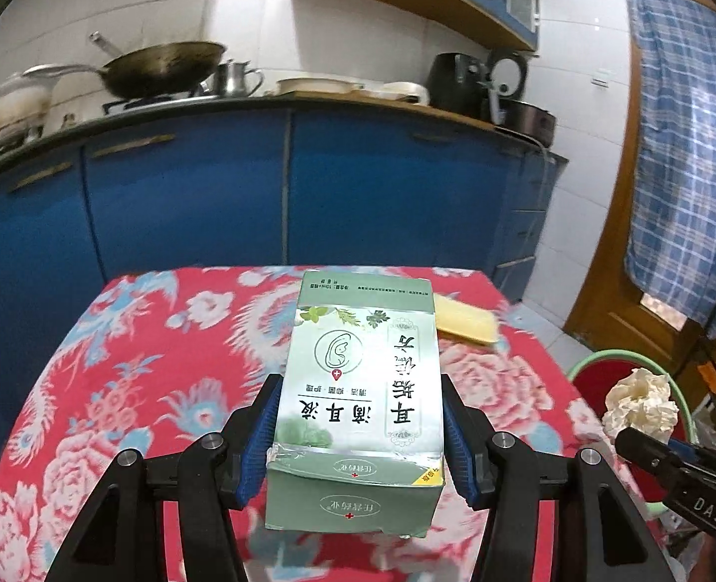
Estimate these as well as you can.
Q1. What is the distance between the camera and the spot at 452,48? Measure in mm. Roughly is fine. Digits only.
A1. 1078

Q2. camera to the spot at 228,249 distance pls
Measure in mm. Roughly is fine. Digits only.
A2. 560

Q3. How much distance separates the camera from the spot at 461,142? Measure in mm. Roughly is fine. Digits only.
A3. 741

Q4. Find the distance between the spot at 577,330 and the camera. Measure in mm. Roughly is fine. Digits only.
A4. 1217

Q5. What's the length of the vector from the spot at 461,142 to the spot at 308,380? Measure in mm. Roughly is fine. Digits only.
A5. 832

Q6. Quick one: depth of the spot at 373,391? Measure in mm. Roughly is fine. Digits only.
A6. 99

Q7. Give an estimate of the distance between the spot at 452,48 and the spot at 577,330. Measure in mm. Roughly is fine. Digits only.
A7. 1494

